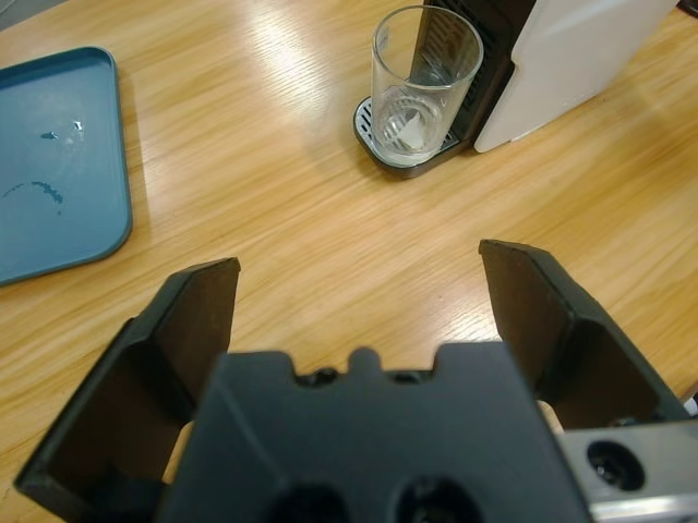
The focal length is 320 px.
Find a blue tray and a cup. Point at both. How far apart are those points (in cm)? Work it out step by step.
Blue tray: pixel (63, 177), depth ≈ 28.9 cm
Cup: pixel (428, 49), depth ≈ 25.8 cm
Difference across the image ≈ 33.6 cm
Depth difference = 28.9 - 25.8 = 3.1 cm
Straight-line distance = √(difference across the image² + depth difference²) = √(33.6² + 3.1²) = 33.7 cm
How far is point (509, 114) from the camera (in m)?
0.269
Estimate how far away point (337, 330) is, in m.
0.266
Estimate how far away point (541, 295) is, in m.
0.086
